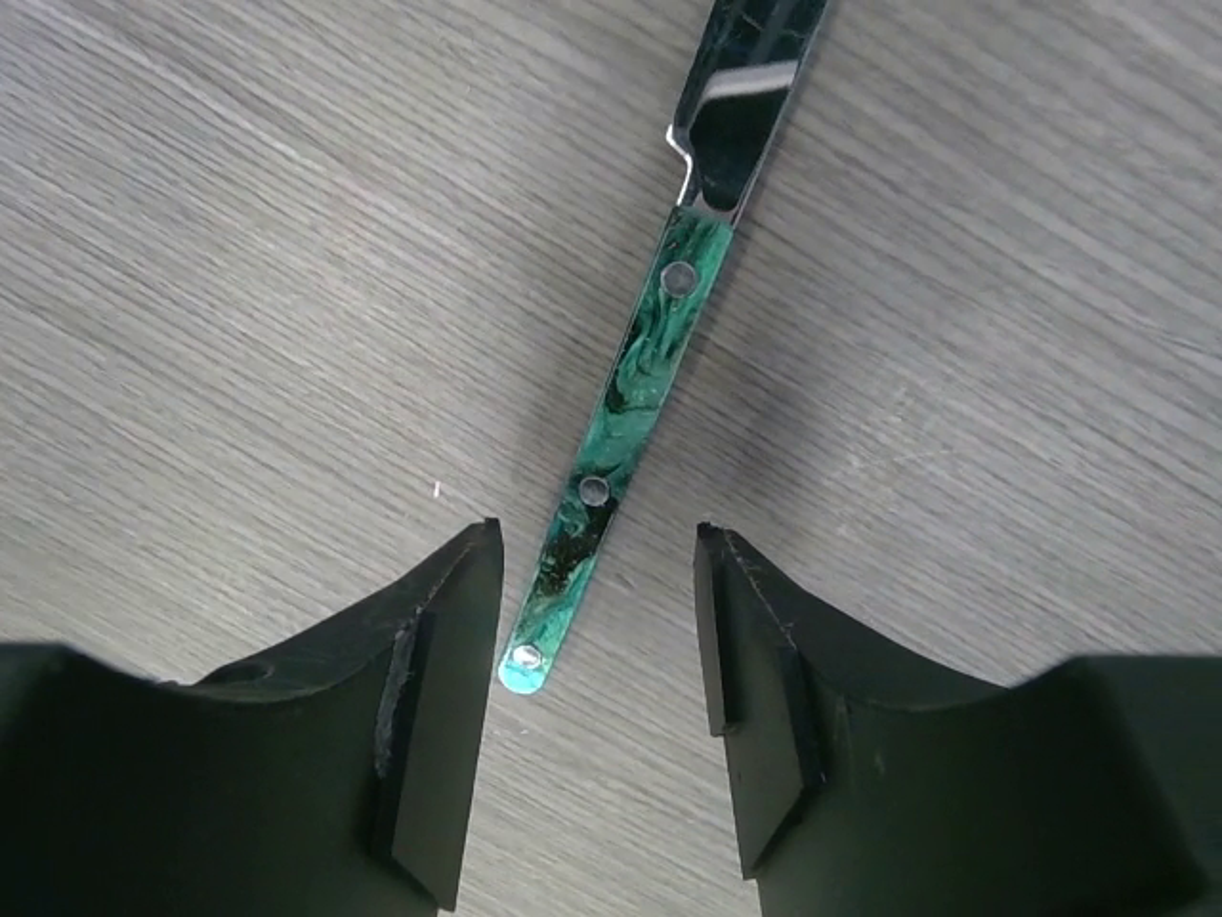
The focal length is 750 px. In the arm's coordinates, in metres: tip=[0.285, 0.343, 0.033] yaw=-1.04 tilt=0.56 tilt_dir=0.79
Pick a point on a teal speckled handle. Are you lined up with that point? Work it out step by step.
Teal speckled handle: pixel (631, 411)
Going straight down, the gripper lands at: (607, 530)
Error right in the picture ~ 0.005 m
Error up in the picture ~ 0.027 m
Picture right, in the arm's axes = (cos(yaw), sin(yaw)) = (cos(-1.04), sin(-1.04)) = (0.506, -0.862)
Picture up, in the arm's axes = (-sin(yaw), cos(yaw)) = (0.862, 0.506)
Move = error right * picture right + error up * picture up = 0.005 * (0.506, -0.862) + 0.027 * (0.862, 0.506) = (0.026, 0.009) m
Target = tip + move = (0.285, 0.343) + (0.026, 0.009) = (0.311, 0.352) m
Distance to move = sqrt(0.026**2 + 0.009**2) = 0.028 m
Lined up (within 0.02 m)? 0.028 >= 0.02, so no
